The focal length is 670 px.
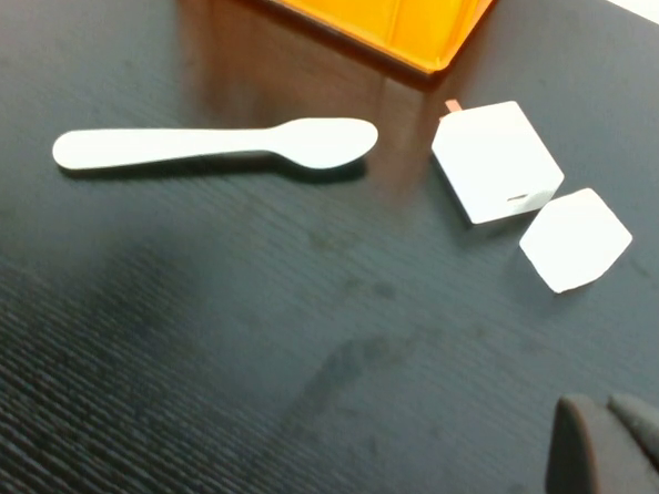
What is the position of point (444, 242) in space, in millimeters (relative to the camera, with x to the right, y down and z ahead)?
(58, -3, 338)

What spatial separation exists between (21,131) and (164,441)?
0.177 m

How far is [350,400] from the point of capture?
0.284 m

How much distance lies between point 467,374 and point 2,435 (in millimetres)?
191

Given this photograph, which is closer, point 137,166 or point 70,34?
point 137,166

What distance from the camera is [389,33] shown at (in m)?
0.394

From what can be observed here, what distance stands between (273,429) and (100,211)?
0.133 m

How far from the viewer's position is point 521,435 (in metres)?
0.285

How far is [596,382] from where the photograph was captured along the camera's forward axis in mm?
304

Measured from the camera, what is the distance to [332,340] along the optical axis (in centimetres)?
29.8

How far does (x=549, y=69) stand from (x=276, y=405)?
0.278 meters

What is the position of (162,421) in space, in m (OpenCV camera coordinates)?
(-0.067, 0.070, 0.269)

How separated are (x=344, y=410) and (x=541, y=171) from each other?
156 millimetres

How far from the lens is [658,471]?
0.090 metres

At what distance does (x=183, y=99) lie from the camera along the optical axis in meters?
0.367

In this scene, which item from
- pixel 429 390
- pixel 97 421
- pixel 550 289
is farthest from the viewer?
pixel 550 289

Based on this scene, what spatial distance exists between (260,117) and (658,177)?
226mm

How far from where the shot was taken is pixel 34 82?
0.359m

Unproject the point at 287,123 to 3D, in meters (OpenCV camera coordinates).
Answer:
(-0.022, -0.066, 0.362)

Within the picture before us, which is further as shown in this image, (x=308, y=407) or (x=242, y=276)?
(x=242, y=276)

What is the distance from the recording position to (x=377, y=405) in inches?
11.18

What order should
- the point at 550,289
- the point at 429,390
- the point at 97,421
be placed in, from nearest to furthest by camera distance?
the point at 97,421
the point at 429,390
the point at 550,289

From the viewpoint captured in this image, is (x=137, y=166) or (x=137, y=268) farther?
(x=137, y=166)
